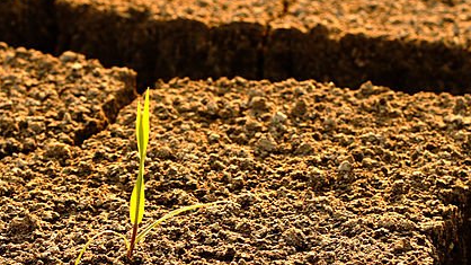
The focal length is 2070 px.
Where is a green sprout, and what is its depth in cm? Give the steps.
Location: (139, 192)
Endpoints: (127, 256), (148, 88)
Apparent size = sqrt((148 - 127)^2 + (256 - 88)^2) = 169 px
Physical size: about 4.8 cm
Depth = focal length * physical size / apparent size = 2070 * 4.8 / 169 = 58.8 cm
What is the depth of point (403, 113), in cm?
64.2
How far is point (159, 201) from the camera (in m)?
0.608
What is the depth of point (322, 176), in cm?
61.3
